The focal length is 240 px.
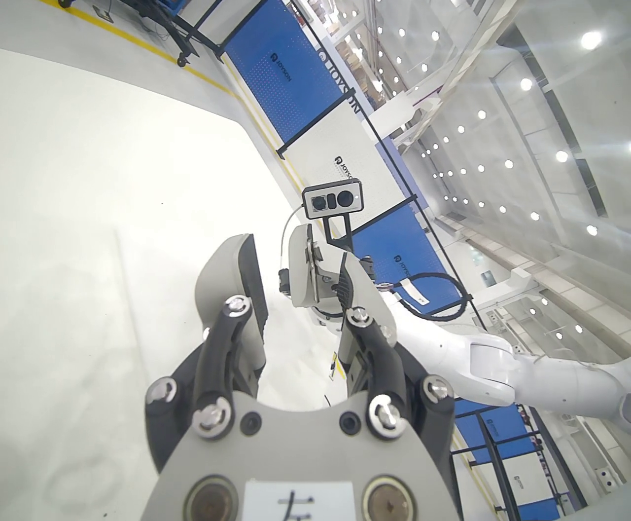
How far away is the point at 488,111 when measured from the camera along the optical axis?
4.290 metres

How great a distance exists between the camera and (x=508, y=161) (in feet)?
14.685

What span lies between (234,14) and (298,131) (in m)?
1.432

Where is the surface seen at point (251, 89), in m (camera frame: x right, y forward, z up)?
(-0.693, 2.868, 2.140)

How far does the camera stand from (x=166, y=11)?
1.844 metres

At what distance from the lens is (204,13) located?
2.112 m

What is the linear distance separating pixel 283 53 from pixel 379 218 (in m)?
2.248

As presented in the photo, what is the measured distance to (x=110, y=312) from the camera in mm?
198

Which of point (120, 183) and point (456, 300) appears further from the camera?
point (456, 300)

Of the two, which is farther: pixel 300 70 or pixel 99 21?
pixel 300 70

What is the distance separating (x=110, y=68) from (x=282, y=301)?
185.7 centimetres

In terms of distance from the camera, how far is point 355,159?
2814 mm

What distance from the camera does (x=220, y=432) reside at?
55 mm

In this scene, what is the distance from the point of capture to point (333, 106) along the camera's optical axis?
8.819 feet

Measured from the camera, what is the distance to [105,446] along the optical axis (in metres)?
0.157

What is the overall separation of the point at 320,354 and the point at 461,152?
270.73 inches

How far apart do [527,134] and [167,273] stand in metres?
5.807

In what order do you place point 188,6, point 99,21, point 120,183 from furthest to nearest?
point 188,6, point 99,21, point 120,183

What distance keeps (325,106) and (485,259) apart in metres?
5.208

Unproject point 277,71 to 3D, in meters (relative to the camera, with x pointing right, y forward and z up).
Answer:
(-0.349, 2.715, 2.253)

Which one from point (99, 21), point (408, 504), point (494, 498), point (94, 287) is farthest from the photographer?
point (494, 498)

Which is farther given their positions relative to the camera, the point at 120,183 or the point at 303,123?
the point at 303,123

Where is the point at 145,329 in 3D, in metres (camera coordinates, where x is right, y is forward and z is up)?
(-0.151, 0.215, -0.064)
